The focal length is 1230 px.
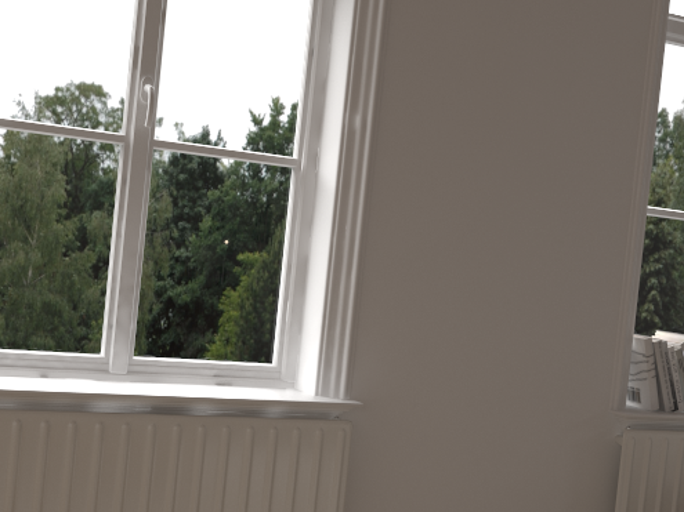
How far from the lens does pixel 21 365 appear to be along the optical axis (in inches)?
128

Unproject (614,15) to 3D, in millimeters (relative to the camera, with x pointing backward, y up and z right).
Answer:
(-3804, 745, 844)

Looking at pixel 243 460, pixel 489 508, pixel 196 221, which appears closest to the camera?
pixel 243 460

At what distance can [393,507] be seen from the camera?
3.55 meters

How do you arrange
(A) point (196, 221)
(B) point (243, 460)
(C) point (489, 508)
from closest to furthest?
1. (B) point (243, 460)
2. (A) point (196, 221)
3. (C) point (489, 508)

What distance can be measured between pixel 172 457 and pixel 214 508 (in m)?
0.19

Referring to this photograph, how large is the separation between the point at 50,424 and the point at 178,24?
116cm

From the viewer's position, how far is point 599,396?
3851mm

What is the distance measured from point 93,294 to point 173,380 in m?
0.33

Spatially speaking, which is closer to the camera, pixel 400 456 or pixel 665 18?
pixel 400 456

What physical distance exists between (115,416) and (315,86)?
1.13 meters

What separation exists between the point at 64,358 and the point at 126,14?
0.95 meters

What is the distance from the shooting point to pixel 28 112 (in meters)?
3.26

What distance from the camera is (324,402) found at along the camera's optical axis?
3339 mm

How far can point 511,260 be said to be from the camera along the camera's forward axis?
12.1 ft

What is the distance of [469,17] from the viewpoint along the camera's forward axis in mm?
3578

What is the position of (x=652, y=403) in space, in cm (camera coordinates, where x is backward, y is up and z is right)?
(-392, -48, 100)

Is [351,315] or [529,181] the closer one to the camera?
[351,315]

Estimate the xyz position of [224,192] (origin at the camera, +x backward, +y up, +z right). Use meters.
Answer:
(-3.50, 0.18, -0.33)

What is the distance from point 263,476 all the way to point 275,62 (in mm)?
1182

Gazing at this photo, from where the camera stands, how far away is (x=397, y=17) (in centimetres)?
348

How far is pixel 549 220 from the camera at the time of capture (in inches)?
147

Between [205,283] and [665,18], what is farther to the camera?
[665,18]
